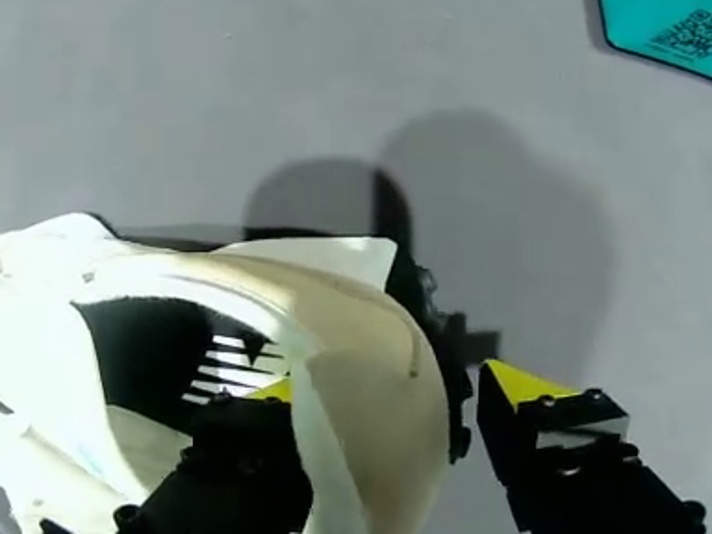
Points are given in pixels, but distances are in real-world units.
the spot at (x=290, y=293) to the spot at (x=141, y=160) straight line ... 0.13 meters
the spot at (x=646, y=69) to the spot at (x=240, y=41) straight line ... 0.21 meters
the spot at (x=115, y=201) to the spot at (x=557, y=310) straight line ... 0.22 meters
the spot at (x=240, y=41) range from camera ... 0.16 meters
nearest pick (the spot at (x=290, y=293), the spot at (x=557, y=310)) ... the spot at (x=290, y=293)
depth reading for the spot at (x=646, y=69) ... 0.15 meters
